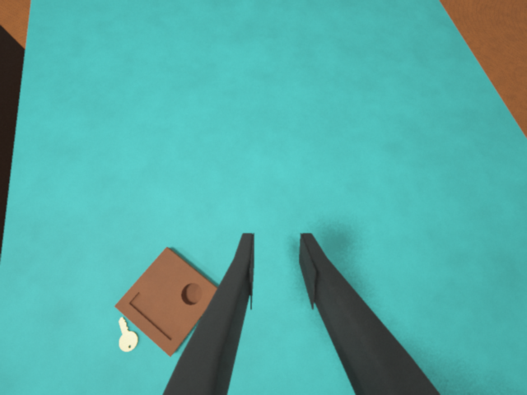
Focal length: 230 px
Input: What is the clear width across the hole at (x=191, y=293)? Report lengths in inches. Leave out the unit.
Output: 1.1
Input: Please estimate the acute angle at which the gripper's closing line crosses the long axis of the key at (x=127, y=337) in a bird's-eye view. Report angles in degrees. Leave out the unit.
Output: 44
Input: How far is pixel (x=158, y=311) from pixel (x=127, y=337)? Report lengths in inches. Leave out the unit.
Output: 1.9
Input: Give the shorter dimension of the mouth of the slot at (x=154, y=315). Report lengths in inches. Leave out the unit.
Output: 0.7
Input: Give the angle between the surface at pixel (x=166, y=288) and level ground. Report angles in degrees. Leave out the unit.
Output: 0
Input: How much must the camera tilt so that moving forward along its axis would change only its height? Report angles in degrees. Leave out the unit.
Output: 18
